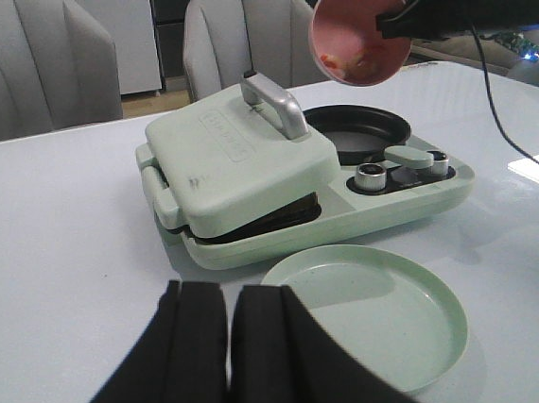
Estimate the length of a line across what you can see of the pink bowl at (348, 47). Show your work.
Physical size ~ 11.6 cm
Edges: (309, 42), (409, 42)
Size in pixels = 409 - 309 = 100 px
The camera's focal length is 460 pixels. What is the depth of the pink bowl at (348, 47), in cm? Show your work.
Depth = focal length * physical size / size in pixels = 460 * 11.6 / 100 = 53.4 cm
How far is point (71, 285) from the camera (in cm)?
49.8
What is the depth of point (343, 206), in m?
0.493
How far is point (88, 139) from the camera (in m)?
0.843
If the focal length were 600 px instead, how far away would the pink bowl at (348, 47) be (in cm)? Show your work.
Depth = focal length * physical size / size in pixels = 600 * 11.6 / 100 = 69.6 cm
